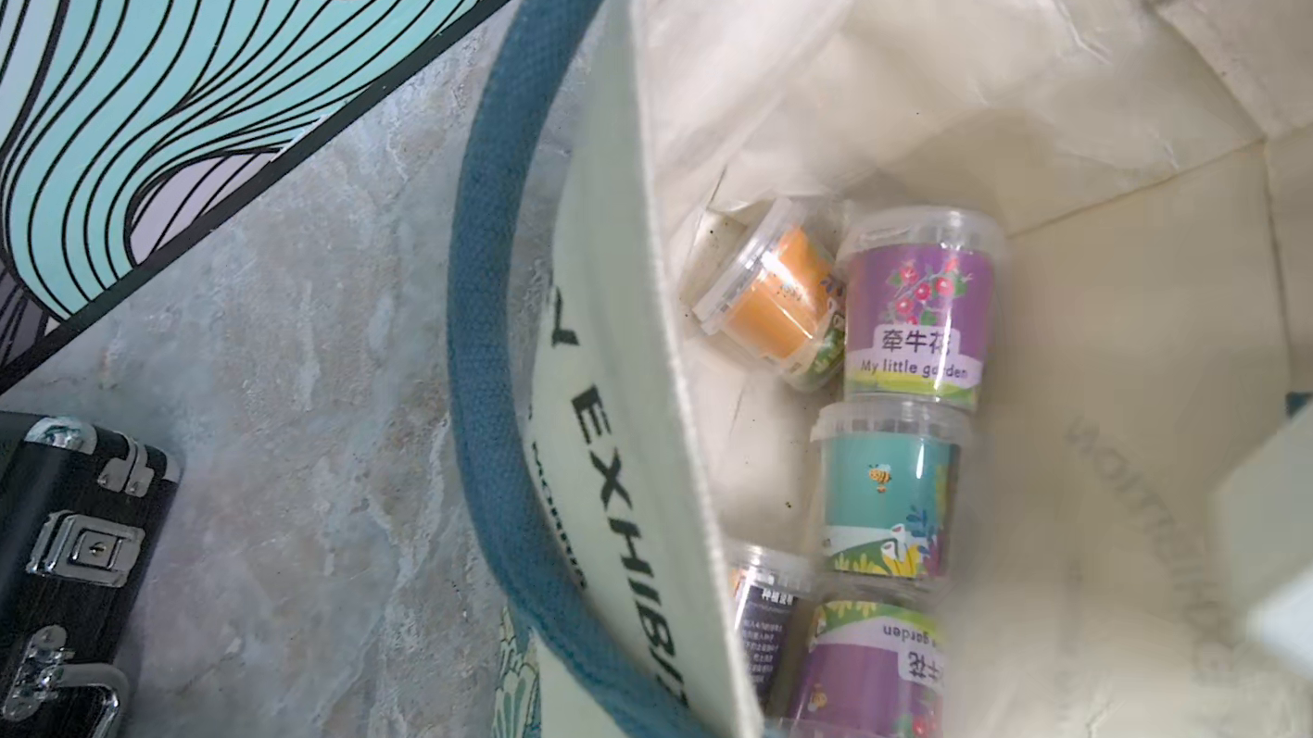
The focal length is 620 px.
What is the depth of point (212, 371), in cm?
34.3
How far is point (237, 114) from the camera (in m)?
0.383
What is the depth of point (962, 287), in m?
0.247
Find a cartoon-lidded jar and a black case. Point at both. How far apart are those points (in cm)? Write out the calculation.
Cartoon-lidded jar: at (915, 255), depth ≈ 24.8 cm
Black case: at (13, 506), depth ≈ 25.6 cm
Difference in the image plane ≈ 38.2 cm
Depth difference = 25.6 - 24.8 = 0.8 cm
Straight-line distance = sqrt(difference in the image plane^2 + depth difference^2) = sqrt(38.2^2 + 0.8^2) = 38.2 cm
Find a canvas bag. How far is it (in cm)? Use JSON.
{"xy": [1094, 54], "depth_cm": 19.5}
